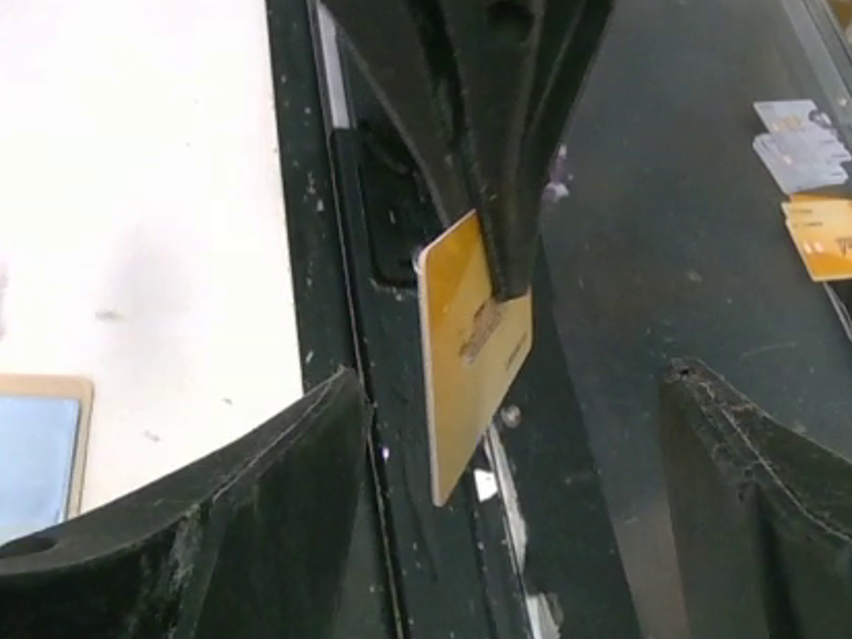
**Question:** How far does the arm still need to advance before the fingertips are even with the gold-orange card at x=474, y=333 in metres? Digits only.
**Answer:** 0.025

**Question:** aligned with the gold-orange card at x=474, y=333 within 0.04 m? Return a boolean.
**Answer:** True

